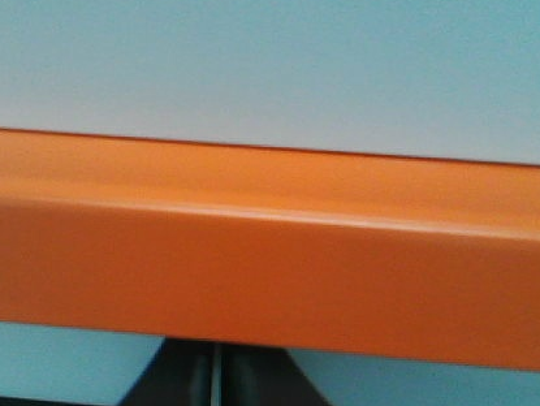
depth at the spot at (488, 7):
89 millimetres.
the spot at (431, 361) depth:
94 millimetres.
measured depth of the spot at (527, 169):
102 millimetres.
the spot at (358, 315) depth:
93 millimetres.
